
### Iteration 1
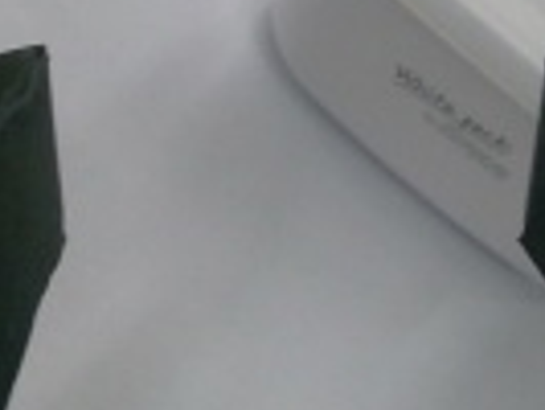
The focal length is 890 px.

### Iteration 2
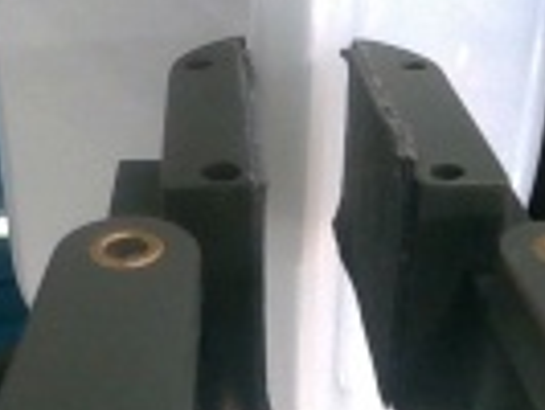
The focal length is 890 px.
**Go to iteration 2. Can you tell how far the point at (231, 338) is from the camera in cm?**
Depth: 8.8 centimetres.

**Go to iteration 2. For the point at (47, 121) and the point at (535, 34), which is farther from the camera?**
Probably the point at (535, 34).

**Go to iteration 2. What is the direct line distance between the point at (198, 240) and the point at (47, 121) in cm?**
~9.3 centimetres

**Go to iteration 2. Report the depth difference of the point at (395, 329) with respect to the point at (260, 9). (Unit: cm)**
Approximately -3.8 centimetres.

